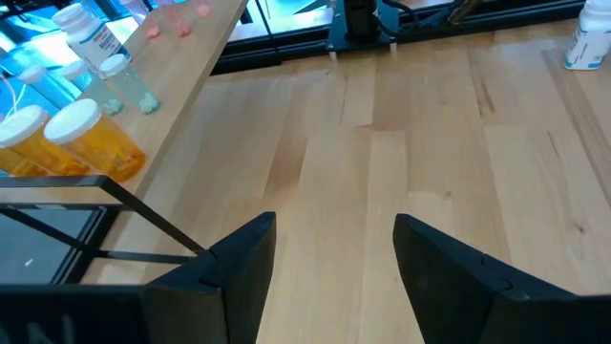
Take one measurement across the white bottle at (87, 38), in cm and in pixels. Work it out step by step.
Real span ≈ 5.1 cm
Edge pixels: (74, 51), (104, 23)
Span in the image = √((104 - 74)² + (51 - 23)²) = 41 px
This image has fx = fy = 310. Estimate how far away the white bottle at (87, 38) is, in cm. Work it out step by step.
Distance = focal length · real span / span in the image = 310 · 5.1 / 41 = 38.6 cm
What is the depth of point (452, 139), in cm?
39.5
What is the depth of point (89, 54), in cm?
39.0
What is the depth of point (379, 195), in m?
0.376
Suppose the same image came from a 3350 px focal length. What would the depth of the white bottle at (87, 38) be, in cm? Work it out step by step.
Distance = focal length · real span / span in the image = 3350 · 5.1 / 41 = 416.7 cm
